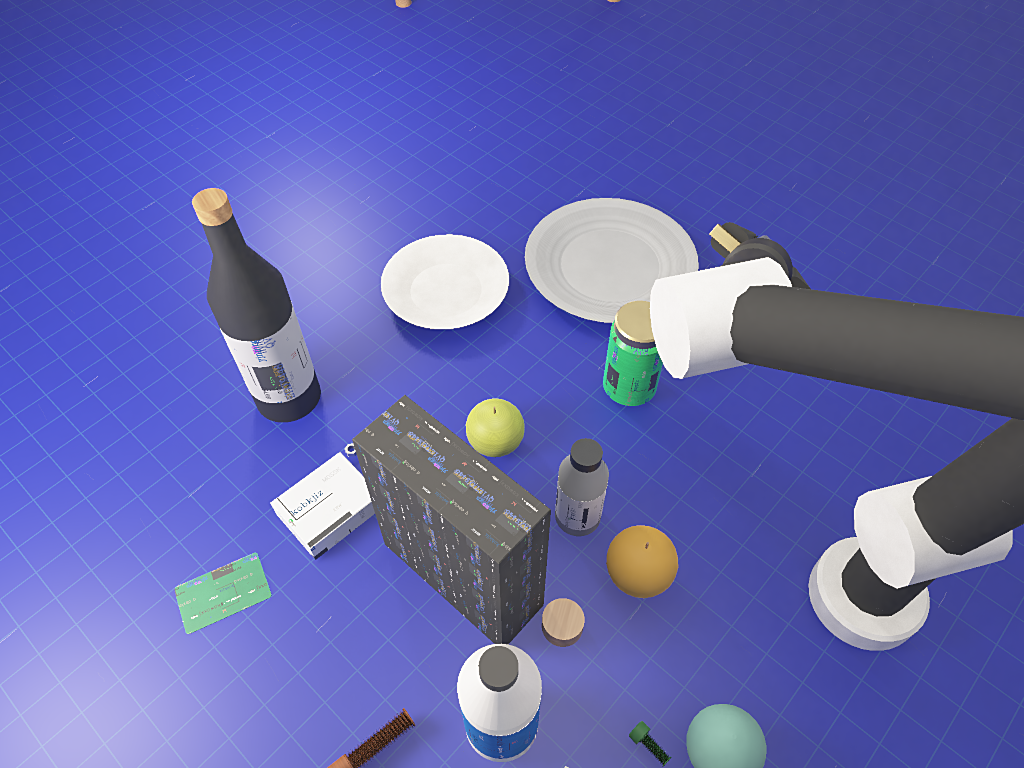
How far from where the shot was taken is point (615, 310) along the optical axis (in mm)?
1010

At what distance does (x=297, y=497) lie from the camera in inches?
33.07

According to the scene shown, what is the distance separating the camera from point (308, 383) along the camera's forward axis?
2.972 feet

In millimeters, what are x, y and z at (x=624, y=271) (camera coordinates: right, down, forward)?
(148, -148, 1059)

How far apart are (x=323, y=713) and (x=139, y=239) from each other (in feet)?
2.308

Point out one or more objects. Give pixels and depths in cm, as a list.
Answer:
- plate (444, 281): 105.0 cm
- bolt (648, 742): 71.4 cm

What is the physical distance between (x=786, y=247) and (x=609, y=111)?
0.371m

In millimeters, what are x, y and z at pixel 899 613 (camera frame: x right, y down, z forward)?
(365, 216, 759)

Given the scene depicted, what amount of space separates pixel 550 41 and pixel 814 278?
0.644 metres

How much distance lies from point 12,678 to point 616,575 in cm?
58.1

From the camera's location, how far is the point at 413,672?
0.764m

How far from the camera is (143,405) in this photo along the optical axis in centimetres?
94.3

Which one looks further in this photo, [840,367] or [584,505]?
[584,505]

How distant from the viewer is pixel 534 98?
4.217 feet

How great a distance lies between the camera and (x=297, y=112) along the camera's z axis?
49.86 inches

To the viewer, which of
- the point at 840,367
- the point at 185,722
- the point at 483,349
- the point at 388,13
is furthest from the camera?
the point at 388,13

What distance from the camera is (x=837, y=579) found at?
0.779 meters

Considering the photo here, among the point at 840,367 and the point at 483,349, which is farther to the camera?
the point at 483,349
